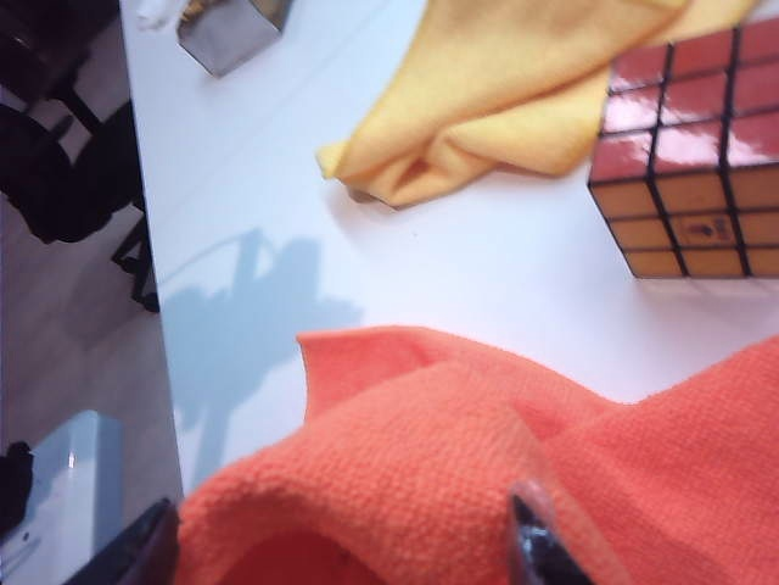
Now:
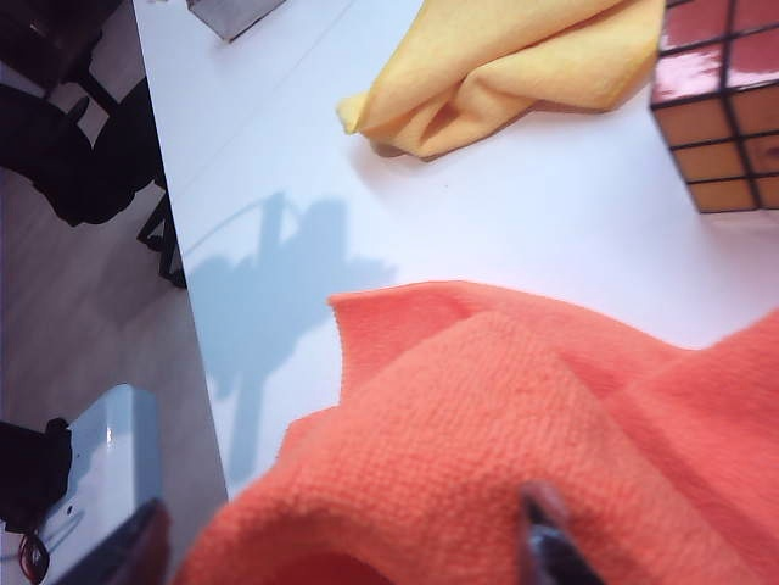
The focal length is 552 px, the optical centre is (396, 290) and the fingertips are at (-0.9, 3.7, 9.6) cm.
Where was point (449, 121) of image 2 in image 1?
[420, 174]
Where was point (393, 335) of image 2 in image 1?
[356, 375]
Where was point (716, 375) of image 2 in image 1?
[639, 431]
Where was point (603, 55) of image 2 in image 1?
[558, 126]
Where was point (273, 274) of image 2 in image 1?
[245, 309]
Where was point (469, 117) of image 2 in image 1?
[438, 172]
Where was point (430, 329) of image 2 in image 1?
[390, 371]
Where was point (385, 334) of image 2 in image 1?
[348, 373]
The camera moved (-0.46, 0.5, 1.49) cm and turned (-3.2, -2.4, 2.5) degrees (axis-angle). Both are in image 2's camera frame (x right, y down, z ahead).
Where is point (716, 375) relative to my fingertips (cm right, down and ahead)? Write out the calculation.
Match in image 1: (639, 431)
Lens distortion: small
Without the rotation = (639, 431) rotated by (3.2, 2.4, -2.5) degrees = (669, 390)
Shift in x = 669 - 716 = -47 px
Pixels from centre = 669 - 396 = 273 px
Depth = (focal length · move right - pixels from centre · move ahead) / shift = (552 · (-0.46) - 273 · 1.49) / (-47) = (-253.92 - 406.77) / (-47) = -660.69 / (-47) = 14.1 cm
Right of the camera = (x - centre x) · depth / focal length = (716 - 396) · 14.1 / 552 = 8.2 cm
Down from the camera = (y - centre y) · depth / focal length = (375 - 290) · 14.1 / 552 = 2.2 cm
Offset = (right, down, depth) - fingertips = (8.2, 2.2, 14.1) - (-0.9, 3.7, 9.6) = (9.1, -1.5, 4.5) cm
Between the fingers? no
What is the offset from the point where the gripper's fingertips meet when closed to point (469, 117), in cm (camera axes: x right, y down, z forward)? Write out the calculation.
Match in image 1: (438, 172)
Lens distortion: small, but the point shifts too little to triangulate reliably
Depth ≈ 27.4 cm
Right of the camera = (x - centre x) · depth / focal length = (469 - 396) · 27.4 / 552 = 3.6 cm
Down from the camera = (y - centre y) · depth / focal length = (117 - 290) · 27.4 / 552 = -8.6 cm
Offset = (right, down, depth) - fingertips = (3.6, -8.6, 27.4) - (-0.9, 3.7, 9.6) = (4.5, -12.3, 17.8) cm
Between the fingers? no
